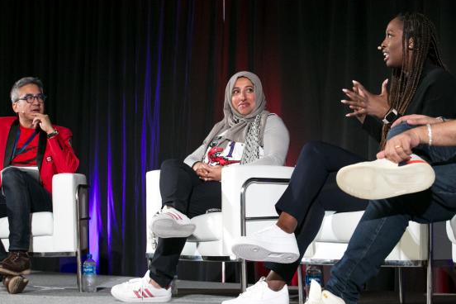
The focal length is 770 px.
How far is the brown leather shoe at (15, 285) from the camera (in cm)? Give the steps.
Edges: (2, 282), (28, 282)
True size across the line of sight ≈ 12.5 cm
Apparent size = 28 − 2 = 26 px
Depth = focal length × true size ÷ apparent size = 770 × 12.5 ÷ 26 = 370.2 cm
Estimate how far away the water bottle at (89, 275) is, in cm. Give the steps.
Edges: (89, 253), (88, 292)
True size across the line of sight ≈ 21.3 cm
Apparent size = √((89 − 88)² + (292 − 253)²) = 39 px
Depth = focal length × true size ÷ apparent size = 770 × 21.3 ÷ 39 = 420.5 cm
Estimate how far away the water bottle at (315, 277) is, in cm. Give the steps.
Edges: (310, 265), (308, 297)
True size across the line of sight ≈ 16.1 cm
Apparent size = √((310 − 308)² + (297 − 265)²) = 32 px
Depth = focal length × true size ÷ apparent size = 770 × 16.1 ÷ 32 = 387.4 cm
